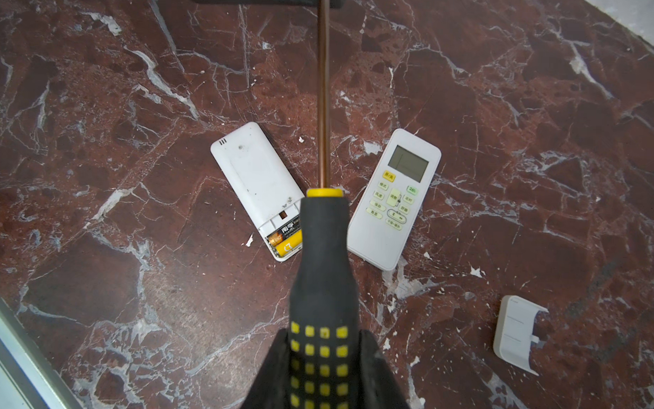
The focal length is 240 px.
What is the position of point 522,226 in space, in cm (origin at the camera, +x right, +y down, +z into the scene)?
(20.4, 2.2, 25.6)

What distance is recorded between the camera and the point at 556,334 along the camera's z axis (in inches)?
9.19

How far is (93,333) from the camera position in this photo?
0.668 feet

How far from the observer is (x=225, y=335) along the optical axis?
0.693 feet

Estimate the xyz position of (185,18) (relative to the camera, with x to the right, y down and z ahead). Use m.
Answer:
(-0.173, -0.213, 0.287)

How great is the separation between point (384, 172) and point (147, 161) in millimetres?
243

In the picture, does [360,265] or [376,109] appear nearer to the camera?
[360,265]

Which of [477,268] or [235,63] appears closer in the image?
[477,268]

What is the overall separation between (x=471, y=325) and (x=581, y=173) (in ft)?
0.691

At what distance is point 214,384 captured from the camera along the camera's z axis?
0.202 metres

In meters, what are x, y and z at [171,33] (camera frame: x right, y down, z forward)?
(-0.186, -0.191, 0.280)

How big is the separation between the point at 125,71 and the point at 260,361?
0.325 m

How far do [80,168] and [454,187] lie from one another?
15.29 inches

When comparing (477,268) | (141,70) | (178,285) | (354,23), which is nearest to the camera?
(178,285)

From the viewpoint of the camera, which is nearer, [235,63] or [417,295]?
[417,295]

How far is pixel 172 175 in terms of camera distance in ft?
0.791

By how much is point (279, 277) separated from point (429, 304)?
0.145m

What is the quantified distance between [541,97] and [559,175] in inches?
3.65

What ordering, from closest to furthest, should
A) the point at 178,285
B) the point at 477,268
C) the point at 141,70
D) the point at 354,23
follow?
the point at 178,285 < the point at 477,268 < the point at 141,70 < the point at 354,23

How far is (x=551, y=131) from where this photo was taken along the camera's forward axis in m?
0.286

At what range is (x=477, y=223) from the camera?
253 mm

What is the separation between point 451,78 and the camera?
294 mm

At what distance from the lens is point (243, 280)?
223 mm
